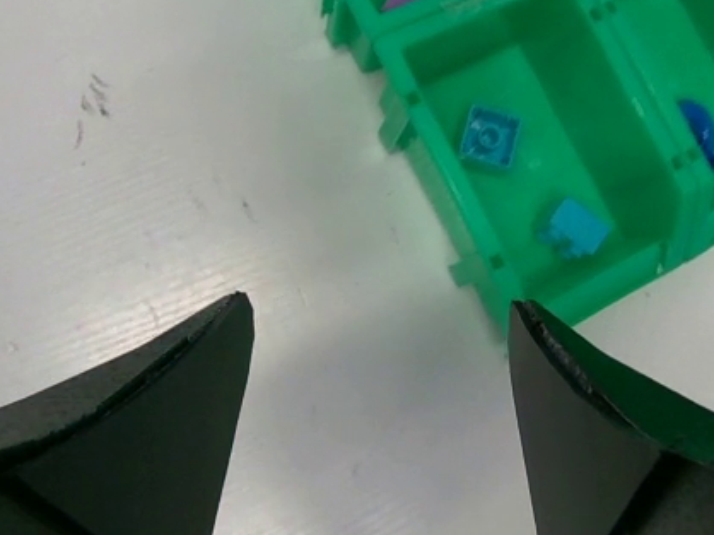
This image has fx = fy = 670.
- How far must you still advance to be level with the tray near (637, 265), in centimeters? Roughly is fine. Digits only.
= 14
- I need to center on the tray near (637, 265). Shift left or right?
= right
